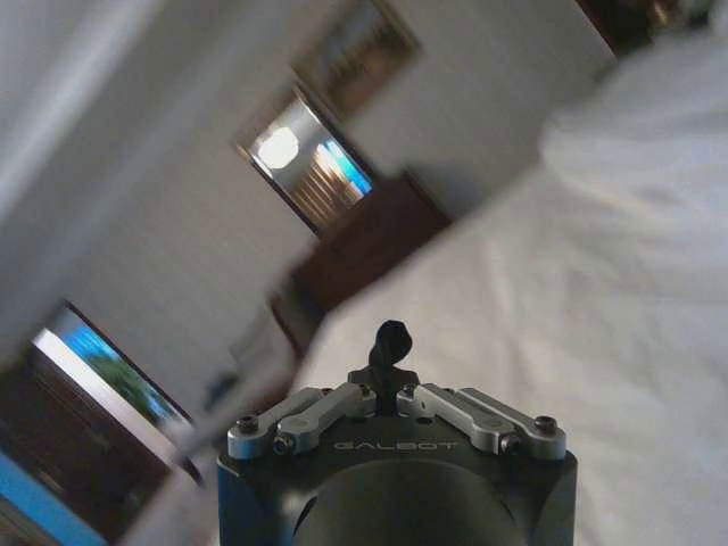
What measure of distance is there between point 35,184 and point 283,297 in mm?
1818

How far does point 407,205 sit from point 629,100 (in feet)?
6.626

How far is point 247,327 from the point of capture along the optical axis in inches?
157.51

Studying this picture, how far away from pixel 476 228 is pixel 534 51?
226.6 cm

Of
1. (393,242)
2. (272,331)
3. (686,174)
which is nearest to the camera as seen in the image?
(686,174)

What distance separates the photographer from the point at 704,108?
2.226 ft

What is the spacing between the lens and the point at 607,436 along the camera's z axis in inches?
18.00

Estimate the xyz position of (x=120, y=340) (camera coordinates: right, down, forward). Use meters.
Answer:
(-2.287, 0.615, 4.239)

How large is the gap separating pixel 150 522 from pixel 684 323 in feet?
15.005

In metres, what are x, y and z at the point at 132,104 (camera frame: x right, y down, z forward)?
(-1.565, -1.195, 3.054)

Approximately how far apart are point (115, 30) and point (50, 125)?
0.708 meters

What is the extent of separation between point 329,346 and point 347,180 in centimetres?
214.1

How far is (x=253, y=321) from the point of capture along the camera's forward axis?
3978 mm

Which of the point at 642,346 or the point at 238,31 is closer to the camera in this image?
the point at 642,346

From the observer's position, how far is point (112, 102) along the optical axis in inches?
113.09

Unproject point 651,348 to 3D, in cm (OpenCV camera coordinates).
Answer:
(33.2, 8.2, 50.0)

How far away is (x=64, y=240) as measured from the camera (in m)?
3.863

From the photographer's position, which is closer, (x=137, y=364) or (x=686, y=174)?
(x=686, y=174)

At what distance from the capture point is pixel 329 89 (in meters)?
3.306

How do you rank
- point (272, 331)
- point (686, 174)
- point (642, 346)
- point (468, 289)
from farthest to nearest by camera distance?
point (272, 331), point (468, 289), point (686, 174), point (642, 346)

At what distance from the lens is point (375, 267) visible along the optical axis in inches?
125.26

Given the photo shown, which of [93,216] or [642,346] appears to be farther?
[93,216]

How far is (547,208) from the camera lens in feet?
3.559
